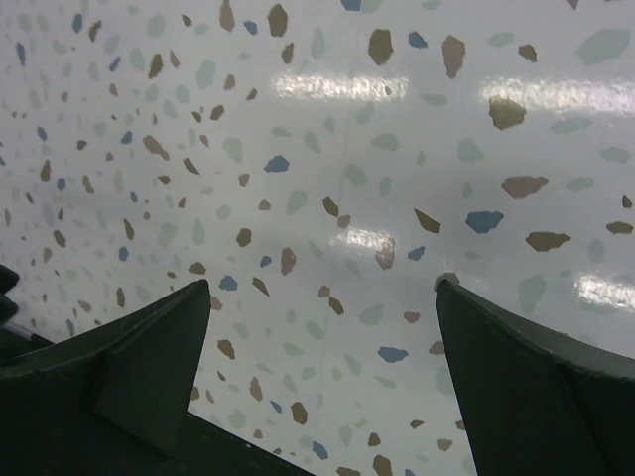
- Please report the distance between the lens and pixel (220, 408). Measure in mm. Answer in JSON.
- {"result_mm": 336}
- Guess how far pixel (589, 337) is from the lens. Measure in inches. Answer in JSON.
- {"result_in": 7.9}
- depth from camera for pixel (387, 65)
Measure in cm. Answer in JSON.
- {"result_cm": 21.8}
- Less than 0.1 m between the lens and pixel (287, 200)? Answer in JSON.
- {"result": false}
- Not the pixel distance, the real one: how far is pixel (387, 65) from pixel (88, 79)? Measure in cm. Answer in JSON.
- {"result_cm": 26.3}
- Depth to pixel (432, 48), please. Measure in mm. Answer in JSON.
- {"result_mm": 206}
